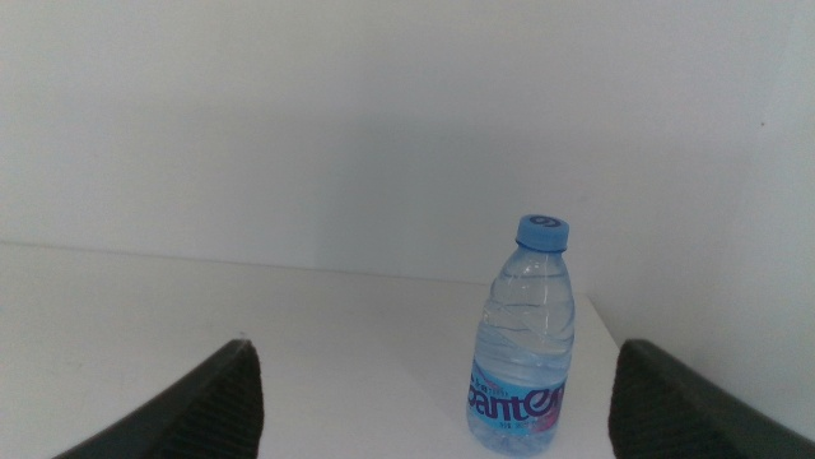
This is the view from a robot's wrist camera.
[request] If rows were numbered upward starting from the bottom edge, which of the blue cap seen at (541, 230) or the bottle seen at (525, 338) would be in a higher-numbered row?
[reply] the blue cap
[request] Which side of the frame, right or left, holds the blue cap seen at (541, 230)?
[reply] right
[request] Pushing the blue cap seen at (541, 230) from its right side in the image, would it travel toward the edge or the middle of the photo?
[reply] the middle
